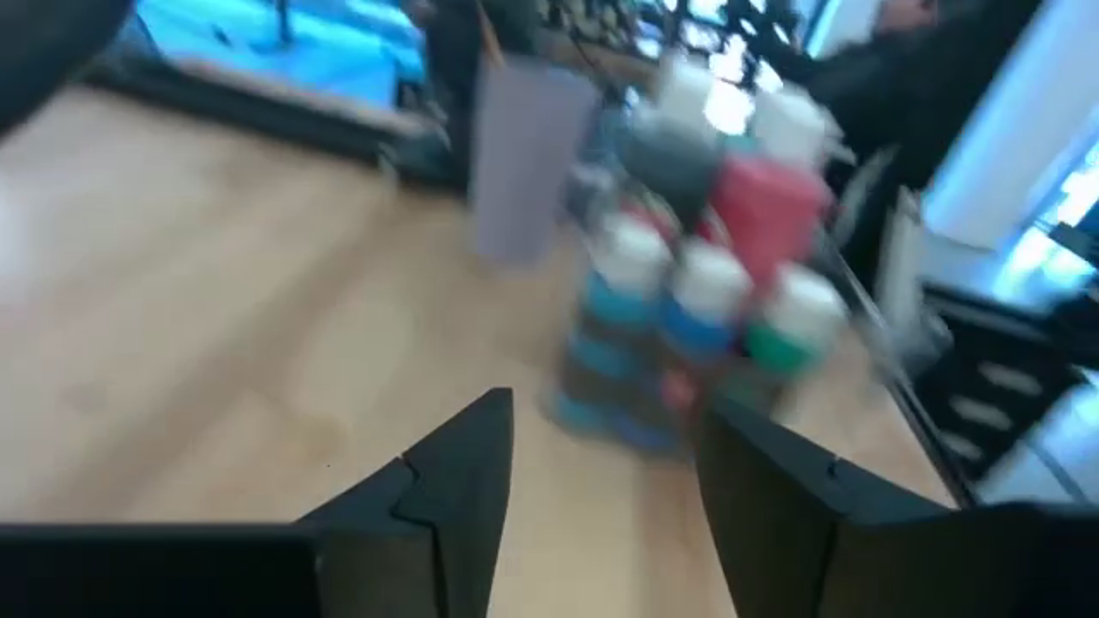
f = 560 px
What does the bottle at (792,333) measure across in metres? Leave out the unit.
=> 0.034
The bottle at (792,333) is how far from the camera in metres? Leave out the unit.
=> 0.239
